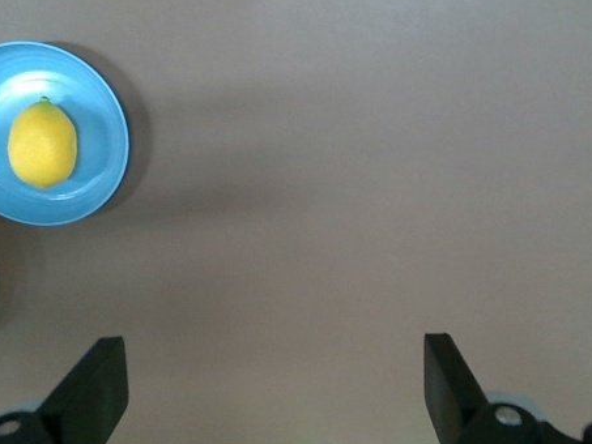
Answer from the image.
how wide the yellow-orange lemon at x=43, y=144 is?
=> 7.1 cm
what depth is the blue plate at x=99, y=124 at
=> 53.6 cm
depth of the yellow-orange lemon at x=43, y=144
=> 49.1 cm
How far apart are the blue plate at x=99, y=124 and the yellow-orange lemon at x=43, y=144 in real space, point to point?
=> 6.2 cm
